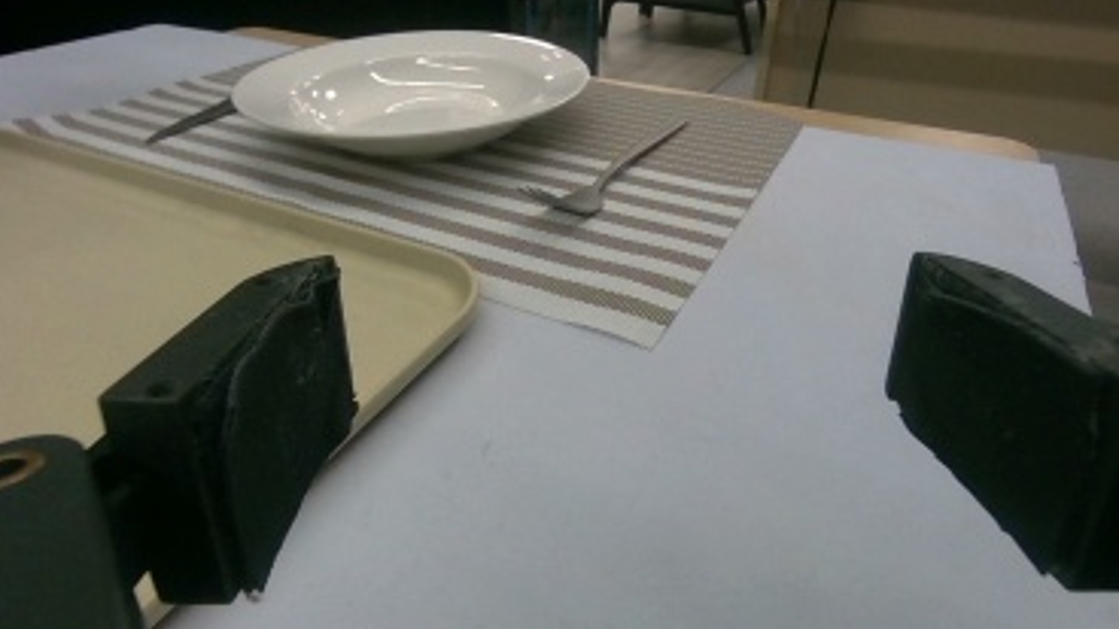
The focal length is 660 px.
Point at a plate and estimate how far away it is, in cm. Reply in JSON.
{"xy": [396, 95], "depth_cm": 45.9}
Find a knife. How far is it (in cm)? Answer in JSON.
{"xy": [183, 126], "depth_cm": 43.3}
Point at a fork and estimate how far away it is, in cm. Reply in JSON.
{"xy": [582, 202], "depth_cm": 34.1}
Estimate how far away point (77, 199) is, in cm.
33.9
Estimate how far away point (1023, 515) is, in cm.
7.6
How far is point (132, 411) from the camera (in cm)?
6.3
